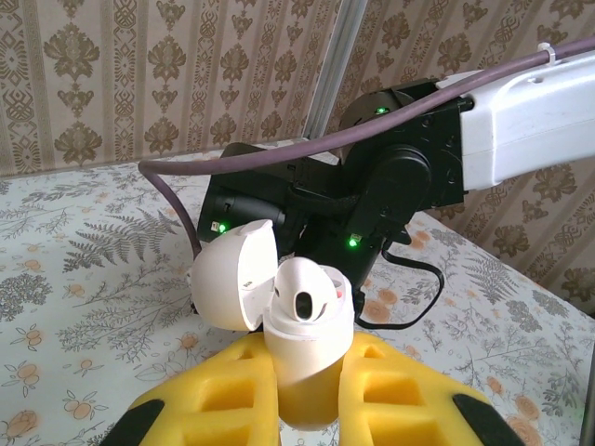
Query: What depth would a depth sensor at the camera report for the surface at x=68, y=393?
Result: The camera is 29.6 centimeters from the surface at x=68, y=393.
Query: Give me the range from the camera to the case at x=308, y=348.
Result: Approximately 7.4 centimeters.
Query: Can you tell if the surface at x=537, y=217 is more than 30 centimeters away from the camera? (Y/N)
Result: Y
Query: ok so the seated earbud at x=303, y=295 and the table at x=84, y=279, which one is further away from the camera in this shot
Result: Looks like the table.
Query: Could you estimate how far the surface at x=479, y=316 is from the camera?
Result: Maybe 53.1 centimeters.
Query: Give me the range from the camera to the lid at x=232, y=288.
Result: About 7.4 centimeters.
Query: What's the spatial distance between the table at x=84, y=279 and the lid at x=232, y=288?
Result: Around 39.1 centimeters, point to point.
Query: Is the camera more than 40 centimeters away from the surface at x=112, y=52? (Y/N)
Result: Y
